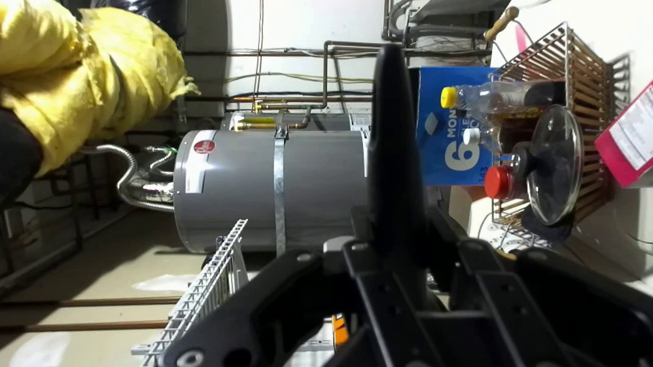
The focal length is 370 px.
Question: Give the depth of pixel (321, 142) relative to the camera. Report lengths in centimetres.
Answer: Somewhere near 133.6 cm.

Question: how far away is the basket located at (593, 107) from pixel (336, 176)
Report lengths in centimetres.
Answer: 79.2 cm or so.

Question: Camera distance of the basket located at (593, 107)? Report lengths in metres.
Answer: 0.585 m or so.

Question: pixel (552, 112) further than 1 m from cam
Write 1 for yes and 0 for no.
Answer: 0

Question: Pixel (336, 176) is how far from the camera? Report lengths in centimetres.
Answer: I'd estimate 126.9 cm.

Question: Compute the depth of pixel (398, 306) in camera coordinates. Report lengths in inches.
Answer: Approximately 3.6 in.

